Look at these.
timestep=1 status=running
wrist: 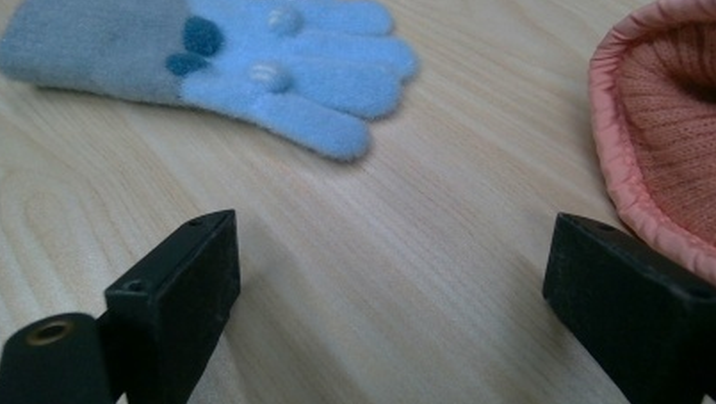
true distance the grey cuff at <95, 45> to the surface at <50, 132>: 3.3 centimetres
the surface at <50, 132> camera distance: 12.8 centimetres
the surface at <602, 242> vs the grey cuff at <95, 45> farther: the grey cuff at <95, 45>
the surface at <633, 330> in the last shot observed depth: 6.5 centimetres
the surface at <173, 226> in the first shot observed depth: 11.0 centimetres
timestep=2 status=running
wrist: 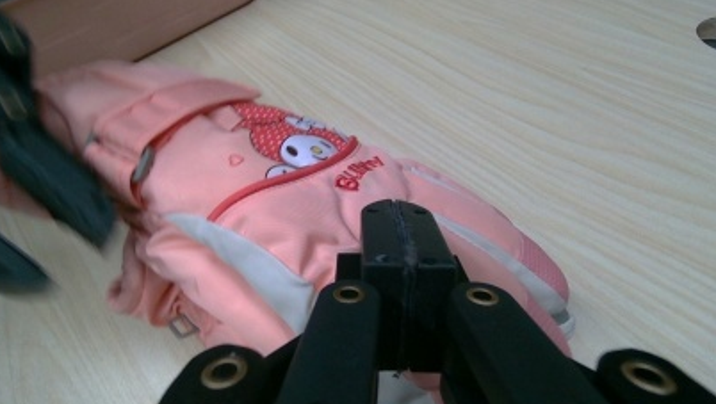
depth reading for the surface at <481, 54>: 28.3 centimetres
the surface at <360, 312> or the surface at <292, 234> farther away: the surface at <292, 234>
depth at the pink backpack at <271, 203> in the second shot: 9.3 centimetres
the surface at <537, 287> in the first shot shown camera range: 10.4 centimetres
